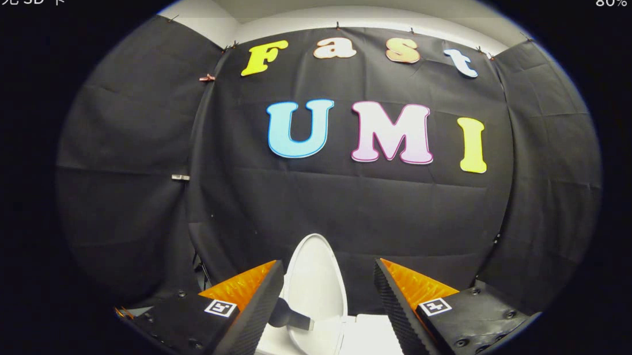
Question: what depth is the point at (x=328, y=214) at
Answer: 81.0 centimetres

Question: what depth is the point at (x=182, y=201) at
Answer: 93.2 centimetres

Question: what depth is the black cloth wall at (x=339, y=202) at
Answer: 80.2 centimetres

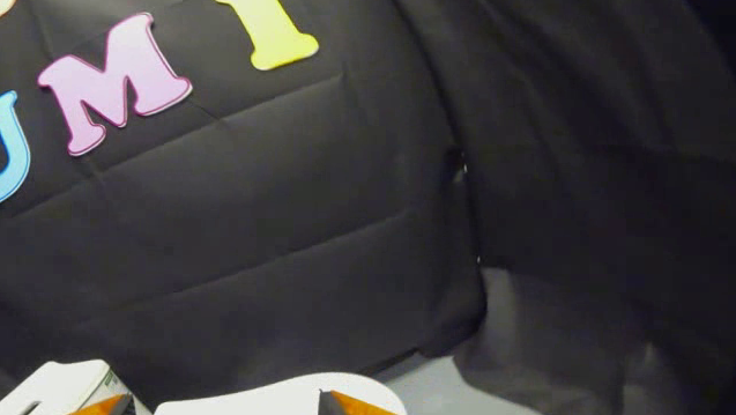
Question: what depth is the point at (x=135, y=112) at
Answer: 74.7 centimetres

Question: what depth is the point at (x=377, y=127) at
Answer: 88.8 centimetres

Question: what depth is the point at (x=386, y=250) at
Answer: 93.3 centimetres

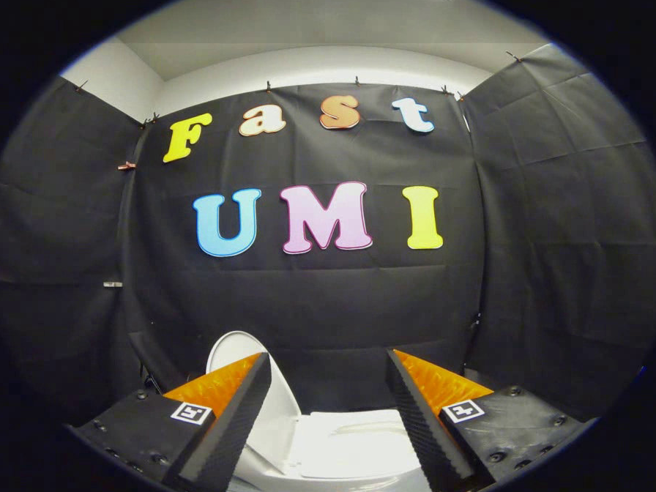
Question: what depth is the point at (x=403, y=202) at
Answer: 100.1 centimetres

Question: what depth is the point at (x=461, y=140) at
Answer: 102.1 centimetres

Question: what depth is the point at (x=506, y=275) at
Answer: 86.5 centimetres

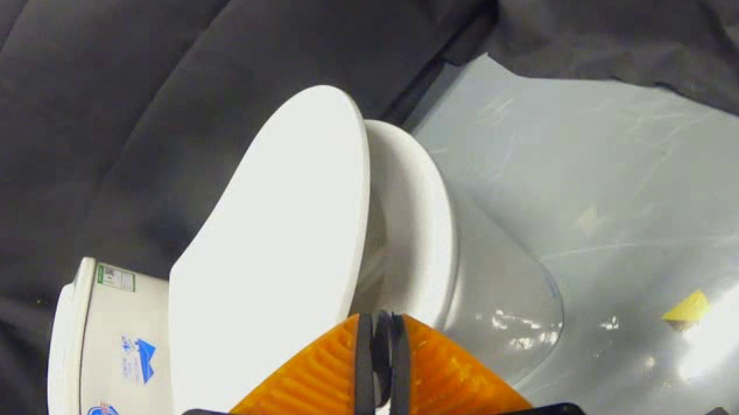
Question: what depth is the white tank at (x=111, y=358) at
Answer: 39.2 centimetres

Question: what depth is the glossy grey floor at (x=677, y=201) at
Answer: 45.9 centimetres

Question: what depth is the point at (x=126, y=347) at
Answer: 42.1 centimetres

